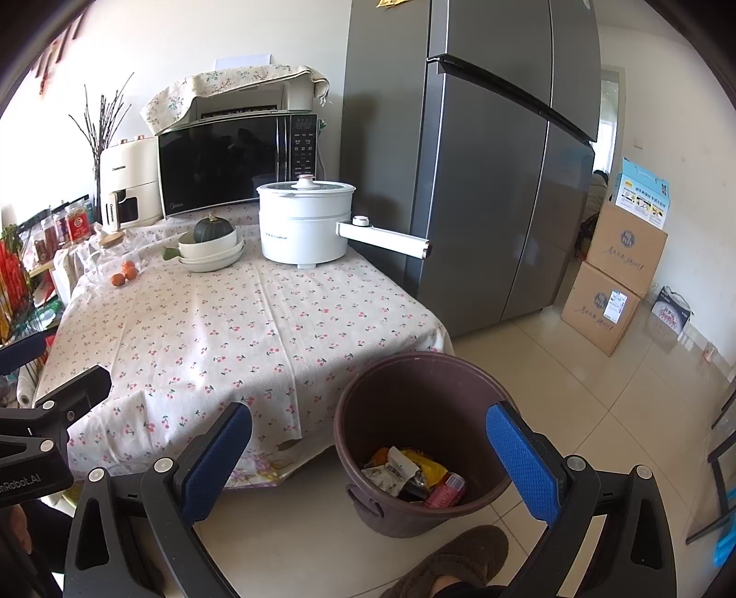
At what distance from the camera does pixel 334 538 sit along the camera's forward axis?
0.424 meters

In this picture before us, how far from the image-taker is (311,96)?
58.2 cm

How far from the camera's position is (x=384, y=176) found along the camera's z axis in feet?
2.355

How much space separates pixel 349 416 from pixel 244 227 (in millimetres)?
657

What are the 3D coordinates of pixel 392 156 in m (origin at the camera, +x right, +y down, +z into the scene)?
(0.060, -0.443, 0.657)

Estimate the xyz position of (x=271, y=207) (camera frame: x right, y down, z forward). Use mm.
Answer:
(-212, -250, 549)

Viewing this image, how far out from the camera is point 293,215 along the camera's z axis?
0.547 m

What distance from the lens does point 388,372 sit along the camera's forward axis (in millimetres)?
433

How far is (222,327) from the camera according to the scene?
16.28 inches

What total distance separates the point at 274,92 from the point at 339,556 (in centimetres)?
113.2

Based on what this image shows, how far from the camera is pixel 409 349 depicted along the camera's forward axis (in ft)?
1.482

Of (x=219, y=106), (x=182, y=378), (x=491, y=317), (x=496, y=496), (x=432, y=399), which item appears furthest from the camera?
(x=491, y=317)

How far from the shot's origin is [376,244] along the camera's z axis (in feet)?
1.887

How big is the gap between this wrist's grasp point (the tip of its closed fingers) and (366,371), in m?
0.276

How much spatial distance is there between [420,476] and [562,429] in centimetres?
50.5

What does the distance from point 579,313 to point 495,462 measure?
3.392 feet

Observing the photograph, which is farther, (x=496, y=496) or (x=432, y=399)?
(x=432, y=399)

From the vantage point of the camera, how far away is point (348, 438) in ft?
1.220

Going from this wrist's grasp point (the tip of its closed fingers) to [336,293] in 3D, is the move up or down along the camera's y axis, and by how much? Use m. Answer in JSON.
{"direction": "up", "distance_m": 0.093}

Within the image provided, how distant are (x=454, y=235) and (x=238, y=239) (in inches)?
21.09

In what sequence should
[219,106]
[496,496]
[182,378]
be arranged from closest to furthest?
[496,496], [182,378], [219,106]

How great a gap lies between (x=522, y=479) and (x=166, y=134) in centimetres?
87.5

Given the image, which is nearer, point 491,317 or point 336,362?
point 336,362

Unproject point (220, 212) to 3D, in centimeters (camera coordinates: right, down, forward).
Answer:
(-43.1, -32.0, 68.9)

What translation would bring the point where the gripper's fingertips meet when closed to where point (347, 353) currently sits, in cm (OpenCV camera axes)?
(-3.2, 0.5, 26.1)

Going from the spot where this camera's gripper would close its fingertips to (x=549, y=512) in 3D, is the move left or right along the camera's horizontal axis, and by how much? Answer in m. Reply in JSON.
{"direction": "right", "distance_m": 0.049}
